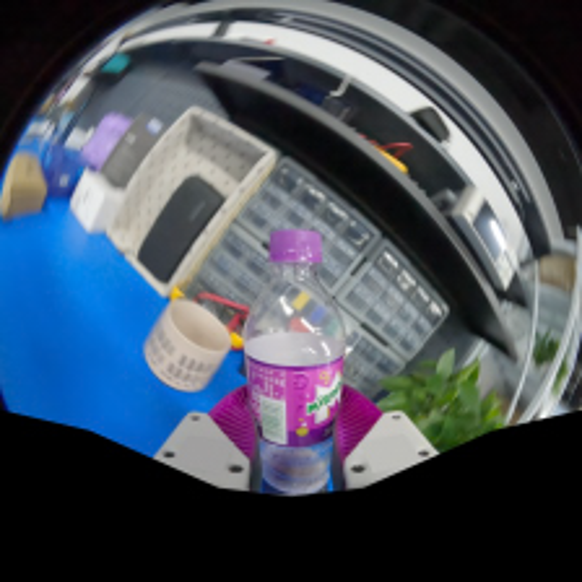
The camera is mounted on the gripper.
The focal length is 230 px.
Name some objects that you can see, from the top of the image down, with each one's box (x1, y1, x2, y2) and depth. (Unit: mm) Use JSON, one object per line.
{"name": "white storage basket", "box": [107, 107, 275, 296], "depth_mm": 426}
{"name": "clear plastic organizer box", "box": [236, 158, 379, 294], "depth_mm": 455}
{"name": "clear plastic organizer box", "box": [182, 223, 268, 307], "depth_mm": 488}
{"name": "clear plastic organizer box", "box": [338, 239, 449, 361], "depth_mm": 491}
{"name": "beige cup", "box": [146, 299, 231, 392], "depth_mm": 222}
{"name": "clear plastic organizer box", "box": [340, 307, 405, 398], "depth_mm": 524}
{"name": "green potted plant", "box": [379, 351, 504, 452], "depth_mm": 358}

